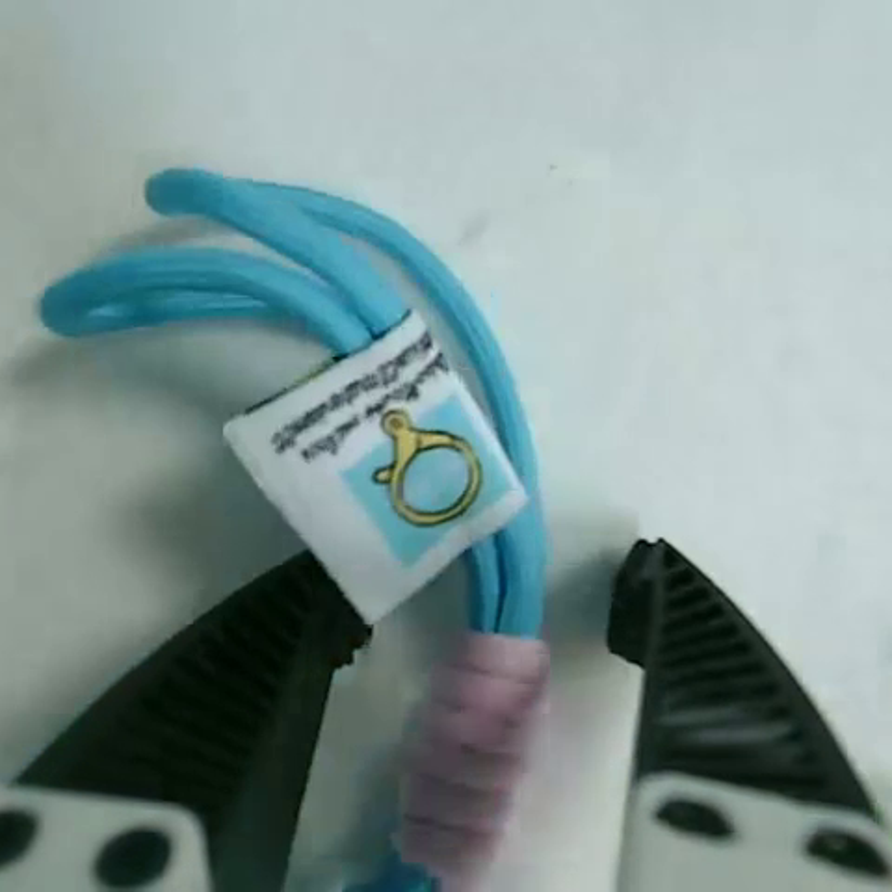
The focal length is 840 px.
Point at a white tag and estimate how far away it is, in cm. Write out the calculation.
Pixel: (378, 456)
Opposite edges: (320, 375), (448, 562)
Size in pixels = sqrt((448 - 320)^2 + (562 - 375)^2) = 227 px
Physical size: about 3.3 cm
Depth = focal length * physical size / size in pixels = 840 * 3.3 / 227 = 12.2 cm
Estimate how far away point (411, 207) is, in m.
0.155
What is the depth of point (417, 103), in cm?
15.6
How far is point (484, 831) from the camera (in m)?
0.127
